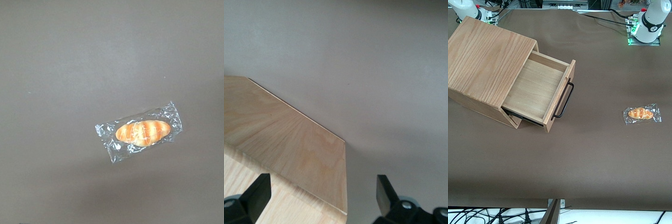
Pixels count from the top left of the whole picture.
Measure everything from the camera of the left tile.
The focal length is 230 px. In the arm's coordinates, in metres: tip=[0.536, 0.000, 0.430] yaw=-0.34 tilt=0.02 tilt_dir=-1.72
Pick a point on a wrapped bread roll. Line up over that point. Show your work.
Wrapped bread roll: pixel (142, 132)
Spot straight below the gripper: (107, 130)
Error right in the picture ≈ 0.086 m
Error up in the picture ≈ -0.003 m
Picture right, in the arm's axes = (cos(yaw), sin(yaw)) = (cos(-0.34), sin(-0.34)) = (0.943, -0.333)
Picture up, in the arm's axes = (-sin(yaw), cos(yaw)) = (0.333, 0.943)
Move = error right × picture right + error up × picture up = 0.086 × (0.943, -0.333) + (-0.003) × (0.333, 0.943) = (0.080, -0.031) m
Target = tip + move = (0.536, 0.000) + (0.080, -0.031) = (0.616, -0.031) m
Distance to move = √(0.080² + (-0.031)²) = 0.086 m
Lined up before moving (within 0.02 m)? 0.086 ≥ 0.02, so no
